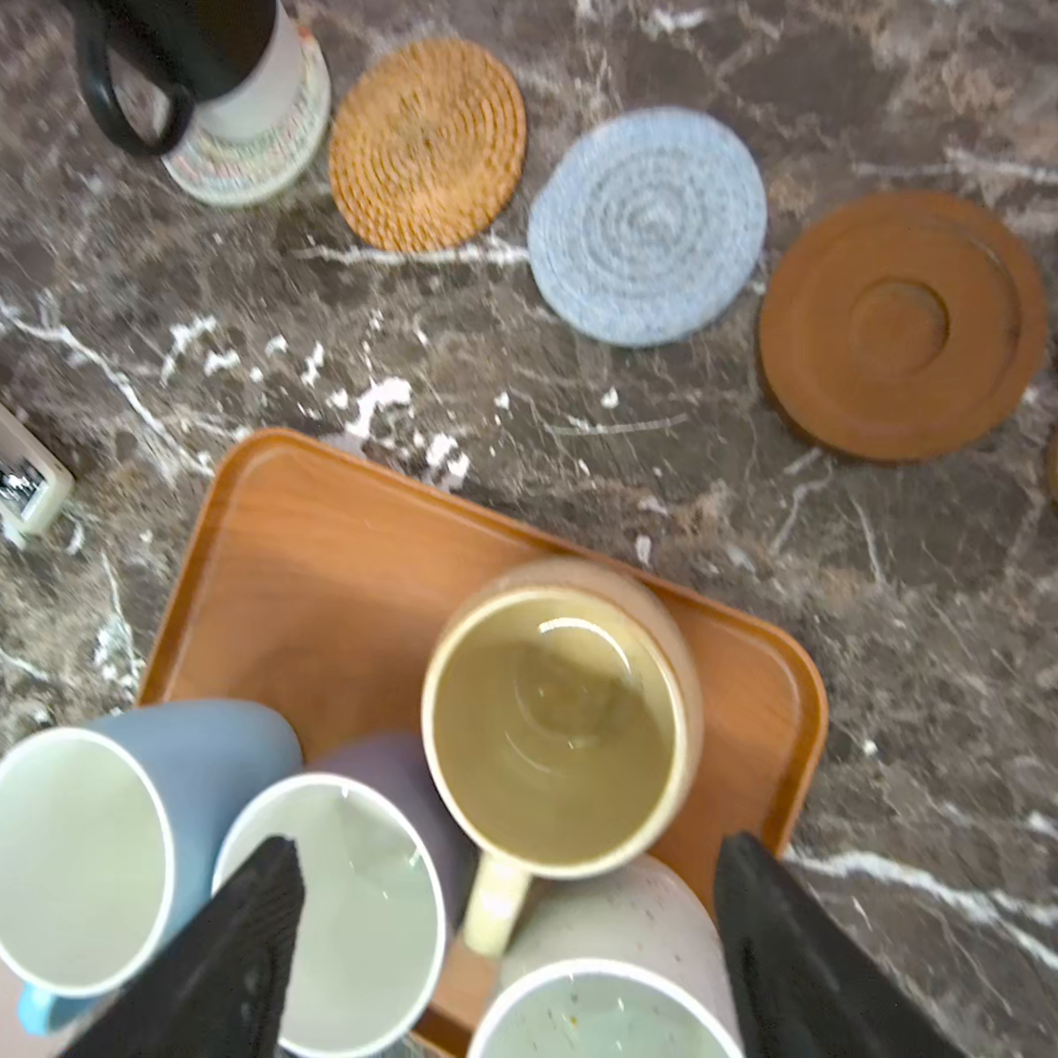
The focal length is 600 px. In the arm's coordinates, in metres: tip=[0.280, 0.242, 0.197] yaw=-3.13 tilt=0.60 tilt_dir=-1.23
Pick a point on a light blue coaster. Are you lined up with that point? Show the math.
Light blue coaster: pixel (646, 233)
Spot straight below the gripper: (584, 688)
Gap right in the picture ≈ 0.032 m
Gap up in the picture ≈ 0.198 m
Picture right, in the arm's axes = (cos(yaw), sin(yaw)) = (cos(-3.13), sin(-3.13)) = (-1.000, -0.012)
Picture up, in the arm's axes = (-sin(yaw), cos(yaw)) = (0.012, -1.000)
Move = gap right × picture right + gap up × picture up = 0.032 × (-1.000, -0.012) + 0.198 × (0.012, -1.000) = (-0.030, -0.198) m
New position = tip + move = (0.280, 0.242) + (-0.030, -0.198) = (0.250, 0.044) m
Length of the move = √((-0.030)² + (-0.198)²) = 0.200 m
Lined up (within 0.02 m)? 0.200 ≥ 0.02, so no
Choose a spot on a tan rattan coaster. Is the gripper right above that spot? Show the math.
Tan rattan coaster: pixel (429, 130)
Spot straight below the gripper: (584, 688)
Gap right in the picture ≈ -0.074 m
Gap up in the picture ≈ 0.263 m
Picture right, in the arm's axes = (cos(yaw), sin(yaw)) = (cos(-3.13), sin(-3.13)) = (-1.000, -0.012)
Picture up, in the arm's axes = (-sin(yaw), cos(yaw)) = (0.012, -1.000)
Move = gap right × picture right + gap up × picture up = -0.074 × (-1.000, -0.012) + 0.263 × (0.012, -1.000) = (0.077, -0.262) m
New position = tip + move = (0.280, 0.242) + (0.077, -0.262) = (0.357, -0.020) m
Length of the move = √(0.077² + (-0.262)²) = 0.273 m
Lined up (within 0.02 m)? 0.273 ≥ 0.02, so no
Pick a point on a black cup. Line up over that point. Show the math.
Black cup: pixel (194, 46)
Spot straight below the gripper: (584, 688)
Gap right in the picture ≈ -0.161 m
Gap up in the picture ≈ 0.267 m
Picture right, in the arm's axes = (cos(yaw), sin(yaw)) = (cos(-3.13), sin(-3.13)) = (-1.000, -0.012)
Picture up, in the arm's axes = (-sin(yaw), cos(yaw)) = (0.012, -1.000)
Move = gap right × picture right + gap up × picture up = -0.161 × (-1.000, -0.012) + 0.267 × (0.012, -1.000) = (0.164, -0.265) m
New position = tip + move = (0.280, 0.242) + (0.164, -0.265) = (0.444, -0.023) m
Length of the move = √(0.164² + (-0.265)²) = 0.312 m
Already lined up (within 0.02 m)? 0.312 ≥ 0.02, so no
